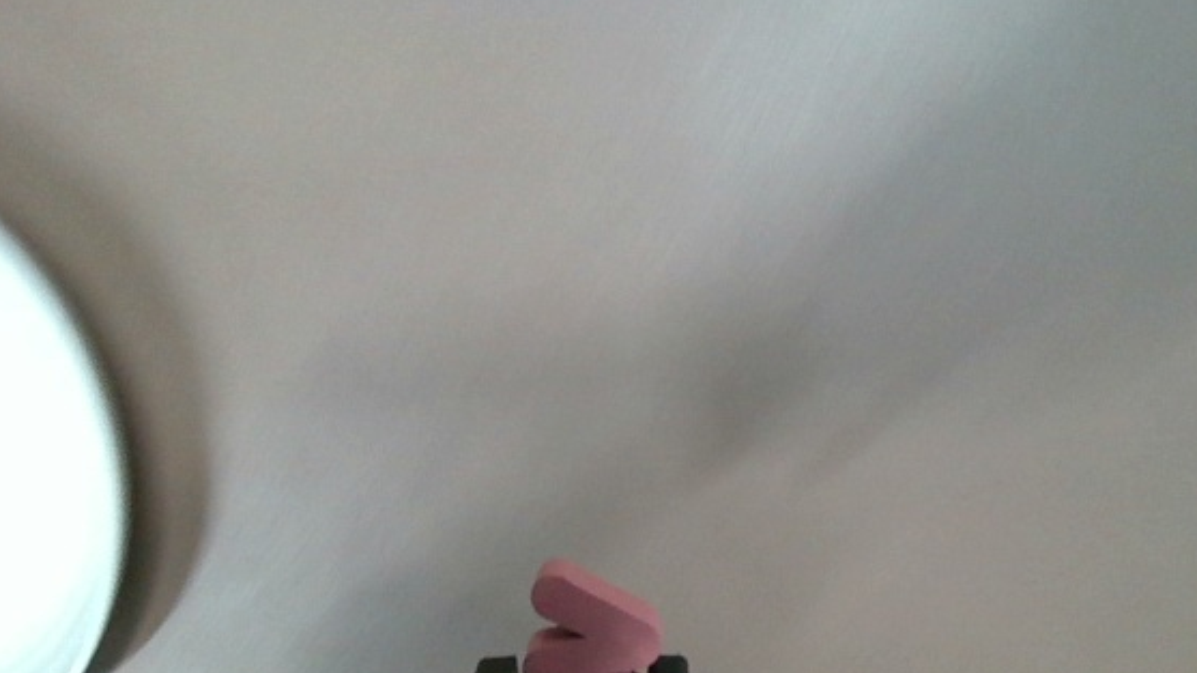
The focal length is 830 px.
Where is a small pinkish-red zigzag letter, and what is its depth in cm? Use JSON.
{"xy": [585, 654], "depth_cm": 15.1}
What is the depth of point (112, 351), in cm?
23.5
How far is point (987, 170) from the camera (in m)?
0.222
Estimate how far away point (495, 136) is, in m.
0.223
